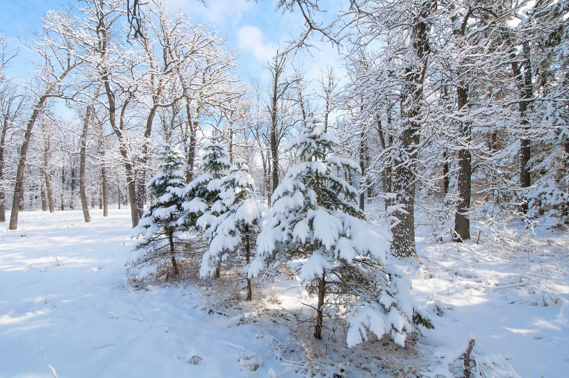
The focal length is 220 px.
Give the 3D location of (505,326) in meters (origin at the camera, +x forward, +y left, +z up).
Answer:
(3.62, -3.71, -2.30)

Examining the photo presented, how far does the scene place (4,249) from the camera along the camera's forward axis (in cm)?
802

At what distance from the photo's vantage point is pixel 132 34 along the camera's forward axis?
3414mm

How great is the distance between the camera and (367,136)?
8711mm

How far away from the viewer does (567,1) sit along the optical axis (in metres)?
7.11

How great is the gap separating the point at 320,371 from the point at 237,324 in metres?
1.77

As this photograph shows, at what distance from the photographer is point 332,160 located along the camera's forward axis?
340 cm

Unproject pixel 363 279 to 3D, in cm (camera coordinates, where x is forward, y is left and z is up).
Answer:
(334, -122, -140)

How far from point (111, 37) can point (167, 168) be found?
8.89 m

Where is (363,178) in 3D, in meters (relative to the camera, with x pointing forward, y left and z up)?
(6.32, -2.32, 0.31)

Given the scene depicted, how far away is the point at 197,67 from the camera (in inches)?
388

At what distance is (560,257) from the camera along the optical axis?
5.81 metres

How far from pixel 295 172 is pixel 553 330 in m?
4.73

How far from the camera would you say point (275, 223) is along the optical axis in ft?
10.9

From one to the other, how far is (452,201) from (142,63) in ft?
44.2

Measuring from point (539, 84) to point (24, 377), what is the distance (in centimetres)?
1598

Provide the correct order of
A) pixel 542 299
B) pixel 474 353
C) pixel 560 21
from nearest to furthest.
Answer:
pixel 474 353 < pixel 542 299 < pixel 560 21

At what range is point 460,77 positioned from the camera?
6.25m

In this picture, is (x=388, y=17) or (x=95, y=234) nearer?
(x=388, y=17)

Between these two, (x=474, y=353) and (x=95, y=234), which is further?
(x=95, y=234)

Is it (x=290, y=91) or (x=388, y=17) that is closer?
(x=388, y=17)

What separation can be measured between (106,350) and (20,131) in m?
17.4

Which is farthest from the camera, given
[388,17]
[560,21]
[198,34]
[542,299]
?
[198,34]
